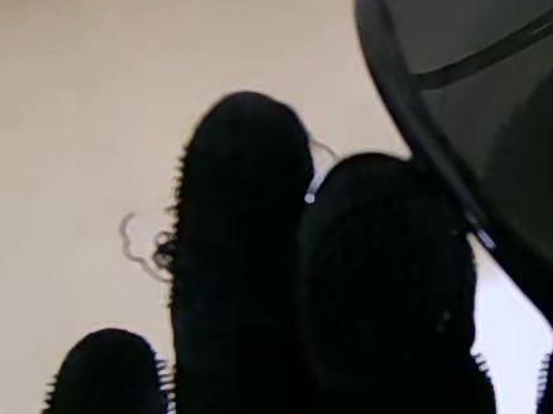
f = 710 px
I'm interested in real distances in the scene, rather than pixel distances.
range the point at x=96, y=49 to the point at x=93, y=117	3 cm
the point at x=31, y=271 observed depth	34 cm
distance camera to the point at x=38, y=58	34 cm
camera depth of the point at x=314, y=88	35 cm
the point at x=17, y=413 z distance from camera	34 cm
measured depth of the point at x=25, y=60	34 cm
